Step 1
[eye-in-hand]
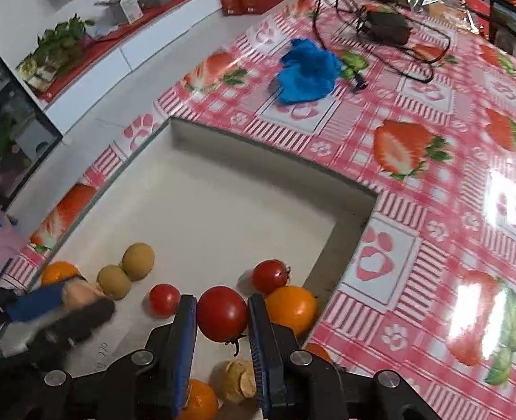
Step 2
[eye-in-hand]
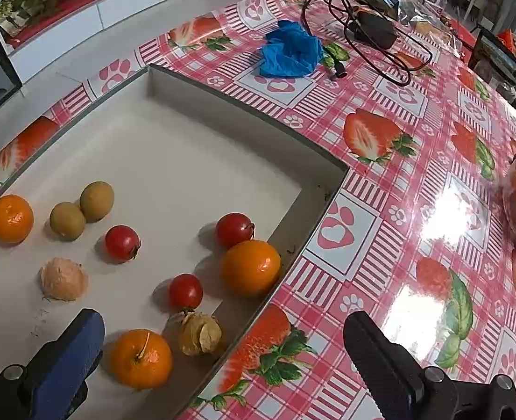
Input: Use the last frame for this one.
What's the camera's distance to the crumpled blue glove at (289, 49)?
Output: 32.2 centimetres
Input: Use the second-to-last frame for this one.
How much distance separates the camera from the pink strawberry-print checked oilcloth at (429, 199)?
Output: 22.0 centimetres
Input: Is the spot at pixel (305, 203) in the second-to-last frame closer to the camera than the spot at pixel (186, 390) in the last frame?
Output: No
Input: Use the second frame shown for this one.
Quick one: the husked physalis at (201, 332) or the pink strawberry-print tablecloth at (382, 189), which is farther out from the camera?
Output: The pink strawberry-print tablecloth
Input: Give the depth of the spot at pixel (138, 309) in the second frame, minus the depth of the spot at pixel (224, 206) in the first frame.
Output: -7.5 centimetres
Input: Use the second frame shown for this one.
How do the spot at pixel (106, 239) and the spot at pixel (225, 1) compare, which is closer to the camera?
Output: The spot at pixel (106, 239)
